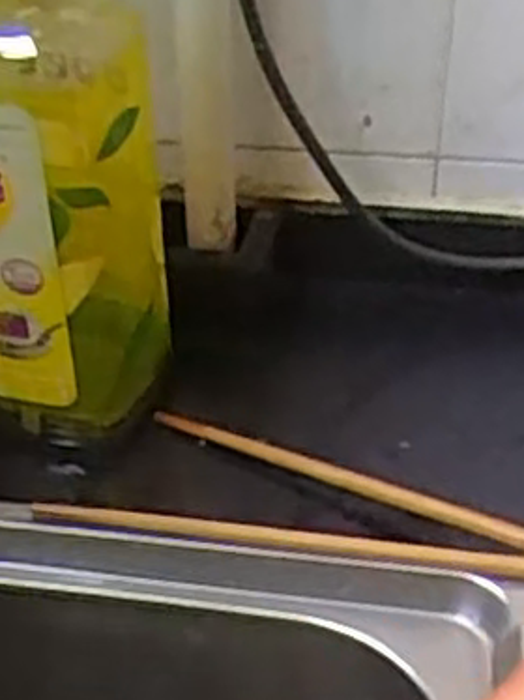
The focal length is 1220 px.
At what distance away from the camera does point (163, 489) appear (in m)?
0.571

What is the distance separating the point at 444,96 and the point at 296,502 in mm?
218

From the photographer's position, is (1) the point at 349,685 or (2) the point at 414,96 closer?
(1) the point at 349,685

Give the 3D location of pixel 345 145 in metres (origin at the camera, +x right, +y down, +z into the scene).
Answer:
(0.042, -0.104, 0.641)

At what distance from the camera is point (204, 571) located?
1.690 ft

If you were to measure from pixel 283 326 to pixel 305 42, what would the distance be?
0.139 m

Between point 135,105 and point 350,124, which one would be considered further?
point 350,124

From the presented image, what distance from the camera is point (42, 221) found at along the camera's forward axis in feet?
1.617

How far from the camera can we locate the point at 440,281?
640 mm

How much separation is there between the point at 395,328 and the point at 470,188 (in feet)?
0.268

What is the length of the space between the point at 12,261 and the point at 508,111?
26.2 centimetres

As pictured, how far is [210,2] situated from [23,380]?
210 millimetres

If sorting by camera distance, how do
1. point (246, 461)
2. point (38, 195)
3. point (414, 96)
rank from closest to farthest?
point (38, 195), point (246, 461), point (414, 96)

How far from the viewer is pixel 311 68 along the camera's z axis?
24.43 inches

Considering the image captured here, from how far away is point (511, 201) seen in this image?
0.643 m

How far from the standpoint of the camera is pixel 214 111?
0.643 meters

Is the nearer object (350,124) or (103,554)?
(103,554)

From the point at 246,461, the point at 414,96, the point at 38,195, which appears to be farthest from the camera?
the point at 414,96

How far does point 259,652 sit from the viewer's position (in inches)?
20.37

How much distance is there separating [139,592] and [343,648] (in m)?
0.090

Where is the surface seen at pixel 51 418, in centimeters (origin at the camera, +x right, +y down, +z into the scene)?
(-10.0, 3.2, 57.4)

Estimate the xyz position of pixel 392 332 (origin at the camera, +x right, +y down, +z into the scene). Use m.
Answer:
(0.066, -0.009, 0.636)

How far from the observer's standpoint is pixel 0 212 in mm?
496
